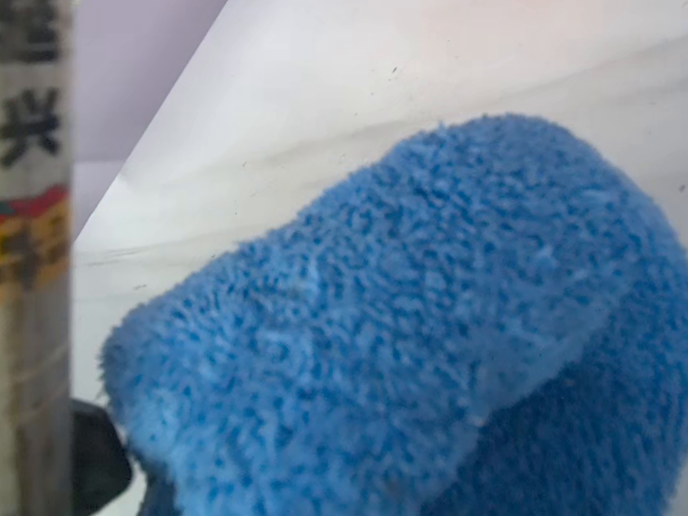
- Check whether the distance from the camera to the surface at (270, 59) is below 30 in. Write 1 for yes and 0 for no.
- 1
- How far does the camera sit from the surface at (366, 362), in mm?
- 65 mm
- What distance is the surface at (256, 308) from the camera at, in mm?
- 69 mm
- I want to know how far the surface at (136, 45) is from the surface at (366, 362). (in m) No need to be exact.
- 0.58 m
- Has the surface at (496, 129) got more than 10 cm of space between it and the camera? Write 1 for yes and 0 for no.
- 0
